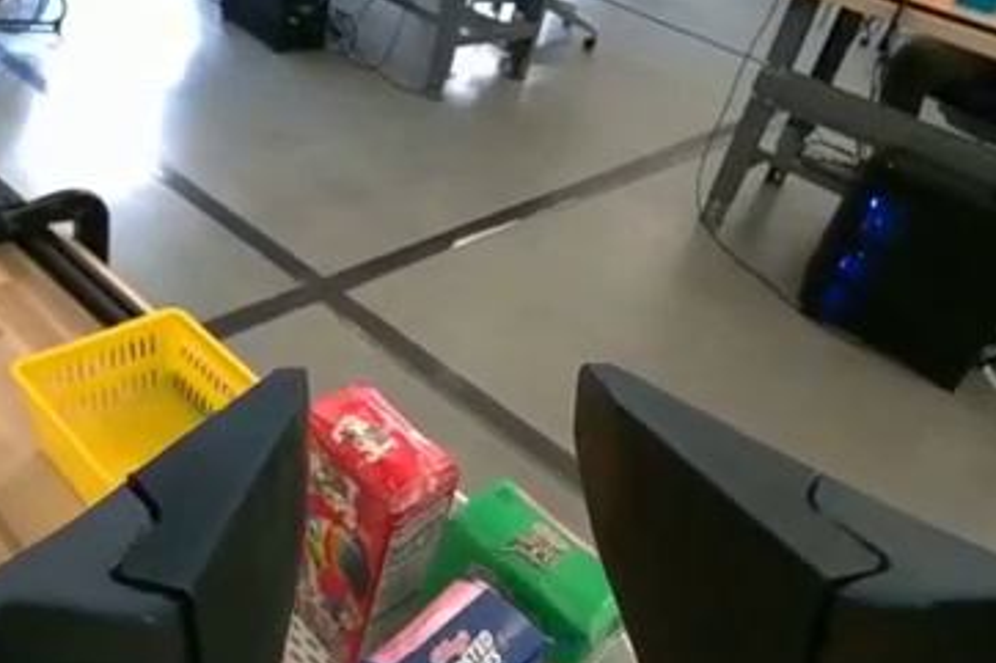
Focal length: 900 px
Where does the box near (378, 469) sit, left or right, with respect to the gripper?

Left

Looking at the wrist camera feed, what's the up/down separation between the box near (378, 469) and the gripper's pointing line? Round it.

6 inches down

Would moving the gripper 5 inches in its pointing direction leave it still before the box near (378, 469)?

Yes

